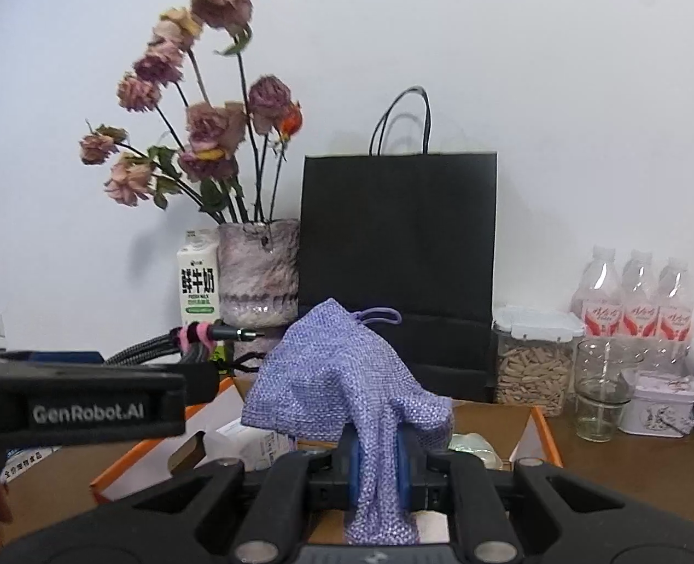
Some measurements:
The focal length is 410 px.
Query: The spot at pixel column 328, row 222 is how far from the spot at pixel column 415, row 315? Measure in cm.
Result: 16.3 cm
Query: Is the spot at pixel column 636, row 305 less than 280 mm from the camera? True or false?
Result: false
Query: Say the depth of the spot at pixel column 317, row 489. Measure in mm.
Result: 86 mm
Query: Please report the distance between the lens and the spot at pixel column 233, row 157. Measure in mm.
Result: 483 mm
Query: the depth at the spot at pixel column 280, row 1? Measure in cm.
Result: 60.3 cm
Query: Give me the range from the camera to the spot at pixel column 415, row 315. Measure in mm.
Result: 495 mm
